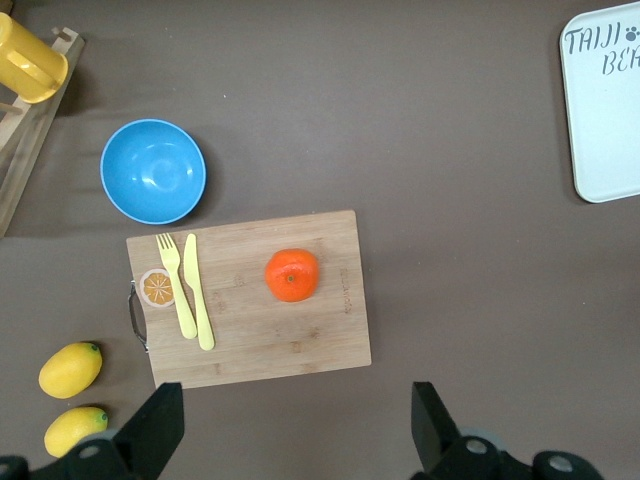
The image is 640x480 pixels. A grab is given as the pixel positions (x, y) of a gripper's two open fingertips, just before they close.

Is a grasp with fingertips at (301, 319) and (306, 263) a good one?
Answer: No

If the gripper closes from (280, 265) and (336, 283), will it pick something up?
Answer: No

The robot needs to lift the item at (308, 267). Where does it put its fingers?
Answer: [[258, 269], [323, 279]]

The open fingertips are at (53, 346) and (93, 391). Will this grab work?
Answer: Yes

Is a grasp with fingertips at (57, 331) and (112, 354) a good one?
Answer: No

